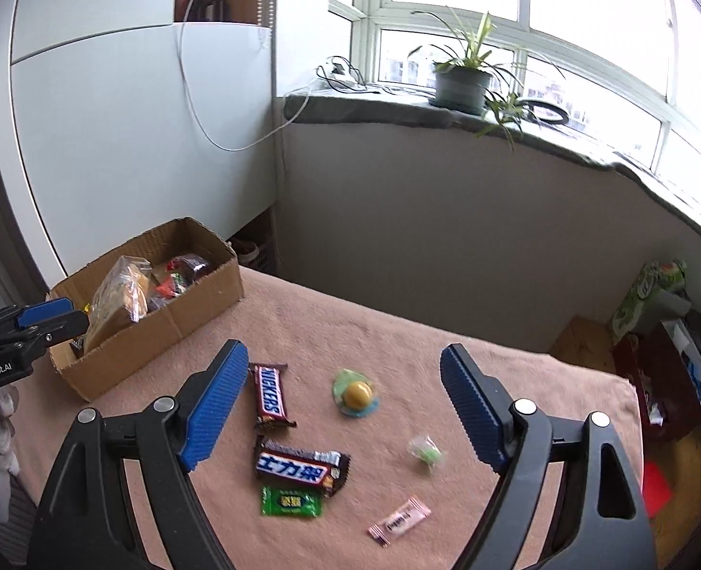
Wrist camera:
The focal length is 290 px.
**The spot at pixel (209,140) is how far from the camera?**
Approx. 51.1 cm.

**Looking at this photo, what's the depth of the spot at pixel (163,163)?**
Approx. 42.7 cm.

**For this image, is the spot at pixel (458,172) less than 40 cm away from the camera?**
No.

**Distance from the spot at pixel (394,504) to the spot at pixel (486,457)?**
Approx. 17.8 cm.

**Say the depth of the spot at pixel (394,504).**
Approx. 18.9 cm.

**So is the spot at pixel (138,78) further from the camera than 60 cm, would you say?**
No.

